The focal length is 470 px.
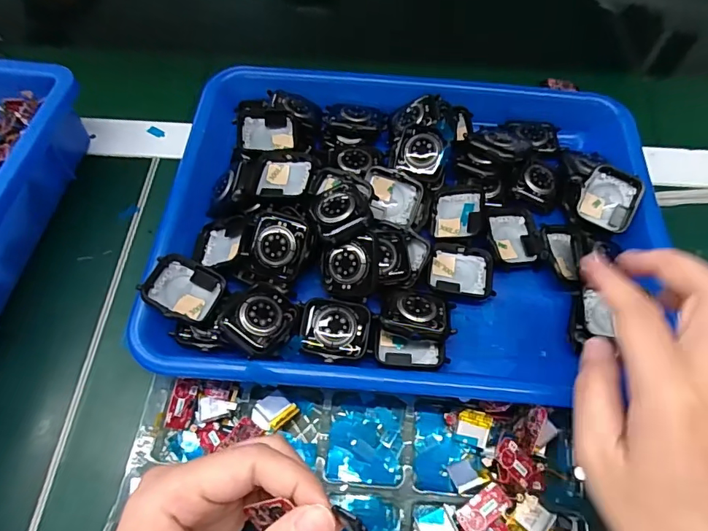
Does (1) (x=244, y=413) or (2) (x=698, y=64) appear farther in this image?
(2) (x=698, y=64)

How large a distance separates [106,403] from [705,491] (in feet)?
1.018

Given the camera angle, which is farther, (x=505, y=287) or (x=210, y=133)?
(x=210, y=133)

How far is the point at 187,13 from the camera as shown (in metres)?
1.531

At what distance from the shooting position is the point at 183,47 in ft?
5.281

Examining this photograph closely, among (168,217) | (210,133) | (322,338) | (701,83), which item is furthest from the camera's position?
(701,83)

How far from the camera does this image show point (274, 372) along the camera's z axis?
0.841 feet

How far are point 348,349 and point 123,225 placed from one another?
7.99 inches

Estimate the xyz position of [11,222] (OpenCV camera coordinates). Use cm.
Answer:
(-21.6, -2.7, 29.7)

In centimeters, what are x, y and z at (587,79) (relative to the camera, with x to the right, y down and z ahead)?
(52.6, -41.9, 105.8)

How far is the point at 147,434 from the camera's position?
26.7cm

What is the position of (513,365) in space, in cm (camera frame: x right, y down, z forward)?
(9.5, 6.0, 28.1)

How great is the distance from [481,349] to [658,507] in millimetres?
120

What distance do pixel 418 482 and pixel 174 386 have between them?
0.151 metres

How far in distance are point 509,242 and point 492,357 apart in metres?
0.083

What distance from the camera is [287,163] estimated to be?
0.323 metres

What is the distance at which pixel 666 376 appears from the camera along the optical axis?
18.8 cm

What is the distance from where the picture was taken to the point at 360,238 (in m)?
0.285

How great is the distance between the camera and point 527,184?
0.332m

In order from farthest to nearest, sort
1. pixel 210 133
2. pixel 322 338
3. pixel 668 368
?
pixel 210 133
pixel 322 338
pixel 668 368

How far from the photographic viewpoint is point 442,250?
1.034 ft

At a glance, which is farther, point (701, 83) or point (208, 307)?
point (701, 83)

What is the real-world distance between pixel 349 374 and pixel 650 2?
763 millimetres
